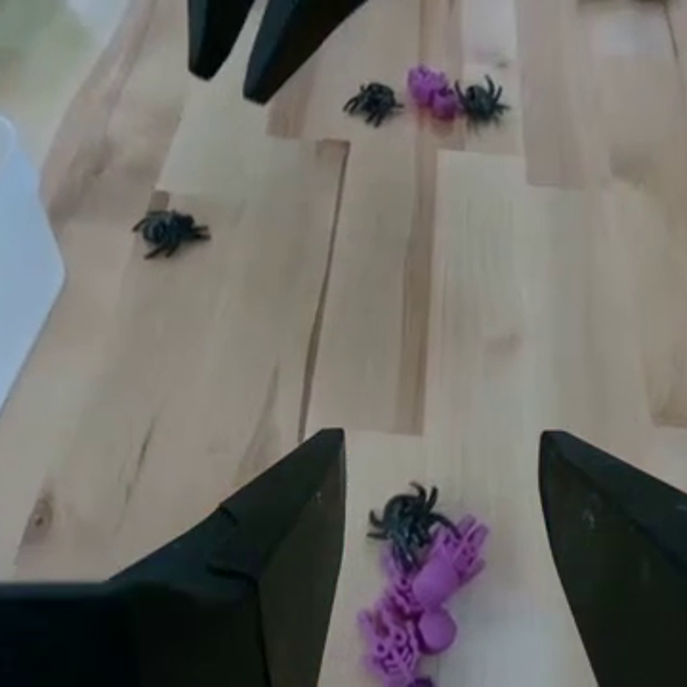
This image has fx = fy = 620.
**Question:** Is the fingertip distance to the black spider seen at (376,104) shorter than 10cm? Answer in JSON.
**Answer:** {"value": false}

